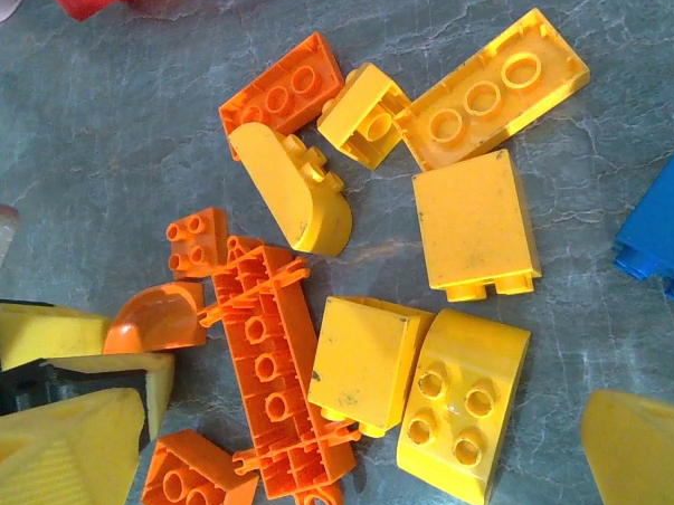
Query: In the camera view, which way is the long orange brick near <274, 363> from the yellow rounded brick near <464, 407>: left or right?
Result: left
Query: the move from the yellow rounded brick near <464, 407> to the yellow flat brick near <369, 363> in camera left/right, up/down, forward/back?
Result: 3.1 cm left; 1.3 cm up; 0.5 cm forward
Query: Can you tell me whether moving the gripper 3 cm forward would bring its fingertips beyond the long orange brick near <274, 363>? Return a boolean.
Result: false
